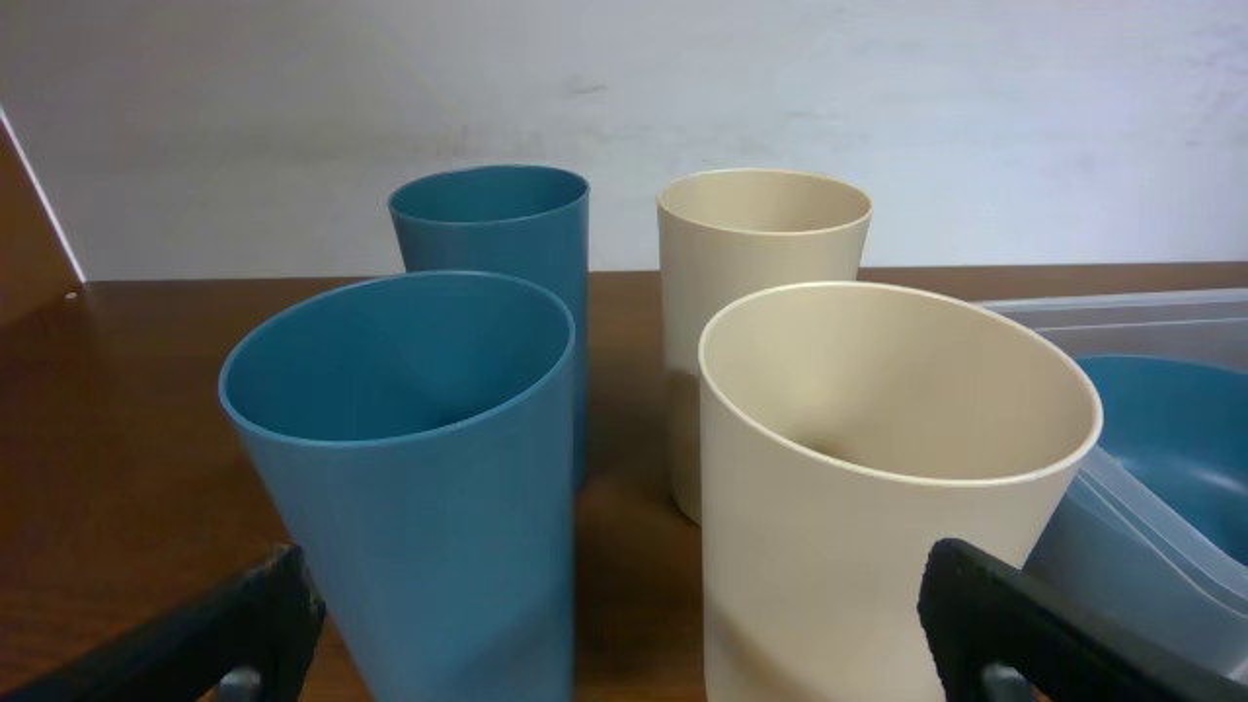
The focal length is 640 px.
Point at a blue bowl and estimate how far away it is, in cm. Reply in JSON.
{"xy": [1176, 400], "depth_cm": 32.2}
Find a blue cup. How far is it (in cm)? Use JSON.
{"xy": [396, 389], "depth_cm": 20.9}
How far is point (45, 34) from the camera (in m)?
0.53
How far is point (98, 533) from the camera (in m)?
0.34
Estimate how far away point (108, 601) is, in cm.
29.7
